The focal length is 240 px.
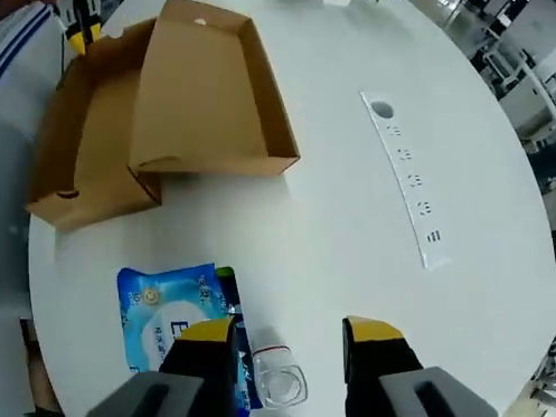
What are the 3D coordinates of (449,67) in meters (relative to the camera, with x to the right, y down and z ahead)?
(0.483, -0.414, 0.451)

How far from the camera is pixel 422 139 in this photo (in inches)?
12.87

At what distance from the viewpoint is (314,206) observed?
10.52 inches

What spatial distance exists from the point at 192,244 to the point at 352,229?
0.18 metres

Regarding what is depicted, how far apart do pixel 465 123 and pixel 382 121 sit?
0.848ft

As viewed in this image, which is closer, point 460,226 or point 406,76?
point 460,226

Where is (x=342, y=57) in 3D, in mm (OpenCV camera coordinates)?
(119, -290, 371)

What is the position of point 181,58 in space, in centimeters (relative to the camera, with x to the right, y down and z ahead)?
(-12.2, -18.7, 23.3)

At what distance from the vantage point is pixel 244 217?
254 millimetres

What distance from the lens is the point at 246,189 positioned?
0.869 feet

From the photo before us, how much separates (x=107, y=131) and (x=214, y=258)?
25.1 cm

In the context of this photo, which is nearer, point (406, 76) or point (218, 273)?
point (218, 273)

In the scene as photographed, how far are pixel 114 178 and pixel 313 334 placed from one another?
246 mm

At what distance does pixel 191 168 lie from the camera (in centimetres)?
19.5

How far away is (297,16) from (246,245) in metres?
0.53

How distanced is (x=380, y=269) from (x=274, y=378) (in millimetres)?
192

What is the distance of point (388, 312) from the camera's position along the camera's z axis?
0.772ft

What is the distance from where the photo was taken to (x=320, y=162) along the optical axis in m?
0.29

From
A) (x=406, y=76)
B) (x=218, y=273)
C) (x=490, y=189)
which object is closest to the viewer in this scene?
(x=218, y=273)

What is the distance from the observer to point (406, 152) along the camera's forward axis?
0.31 meters

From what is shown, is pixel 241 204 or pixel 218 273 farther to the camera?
pixel 241 204

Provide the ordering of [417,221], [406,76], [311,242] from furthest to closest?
[406,76], [417,221], [311,242]

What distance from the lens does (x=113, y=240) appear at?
0.23 metres
